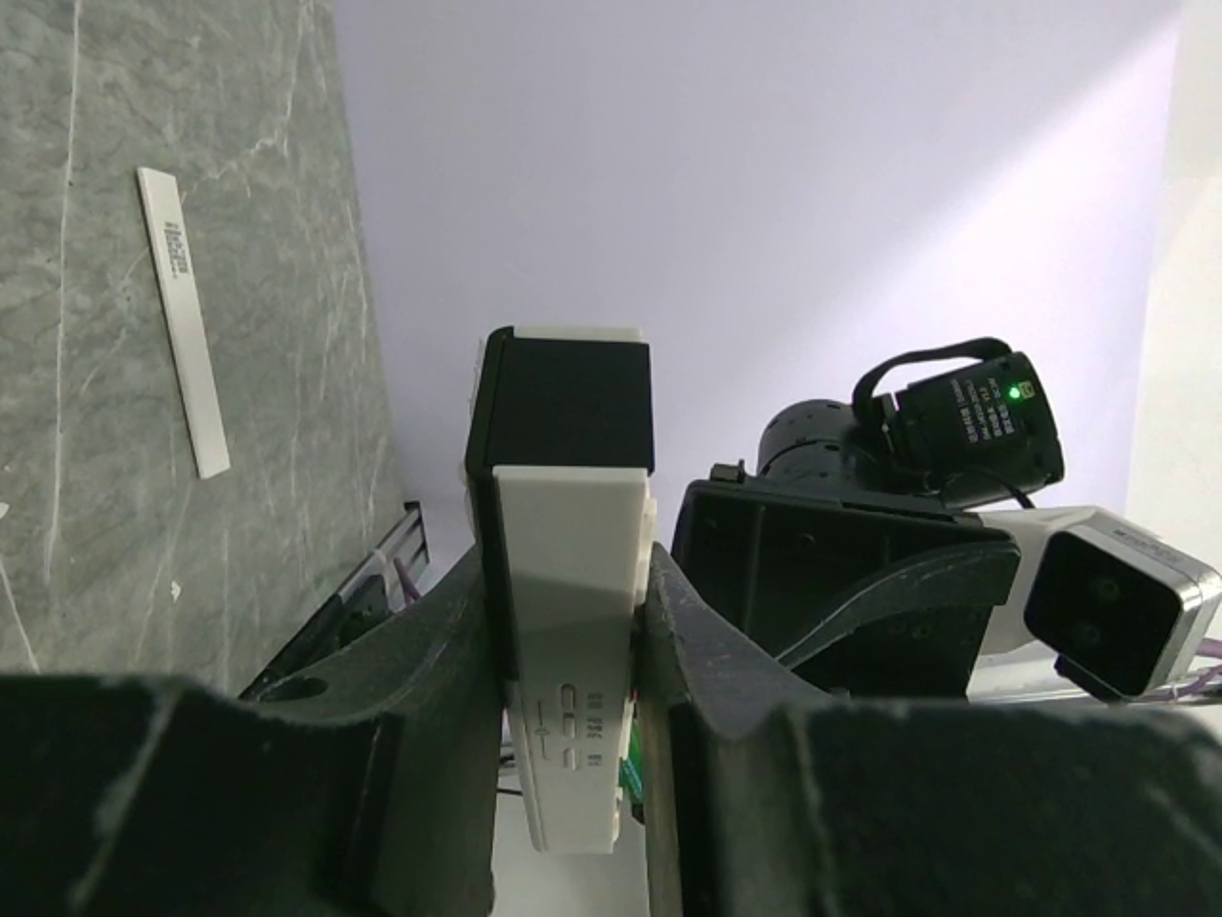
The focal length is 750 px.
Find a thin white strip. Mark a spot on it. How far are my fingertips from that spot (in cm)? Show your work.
Where the fingertips would meet: at (578, 552), depth ≈ 14.9 cm
Thin white strip: at (159, 190), depth ≈ 36.1 cm
Forward = object depth − fingertip depth = 36.1 − 14.9 = 21.2 cm
Right of the fingertips ≈ -21.3 cm
Down from the fingertips ≈ -15.1 cm
Straight-line distance = √(forward² + right² + down²) = √(21.2² + (-21.3)² + (-15.1)²) = 33.6 cm
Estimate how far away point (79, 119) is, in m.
0.312
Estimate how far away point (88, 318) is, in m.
0.305
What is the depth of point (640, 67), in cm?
73.7
